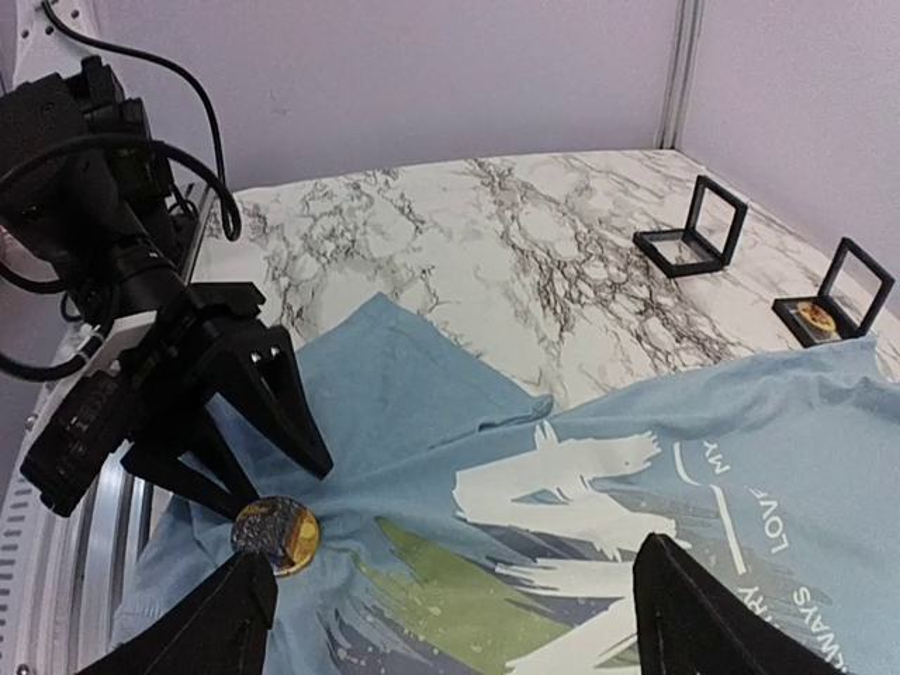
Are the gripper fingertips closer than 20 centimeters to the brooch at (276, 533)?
Yes.

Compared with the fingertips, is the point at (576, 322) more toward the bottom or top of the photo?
Top.

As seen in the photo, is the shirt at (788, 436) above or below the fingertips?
Above.

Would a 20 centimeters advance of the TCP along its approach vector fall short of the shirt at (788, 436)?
No.

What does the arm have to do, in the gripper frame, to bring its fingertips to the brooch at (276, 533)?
Left 7.9 centimeters, down 9.2 centimeters and forward 8.8 centimeters.

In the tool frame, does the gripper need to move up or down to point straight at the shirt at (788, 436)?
Down.

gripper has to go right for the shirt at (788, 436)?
Yes.

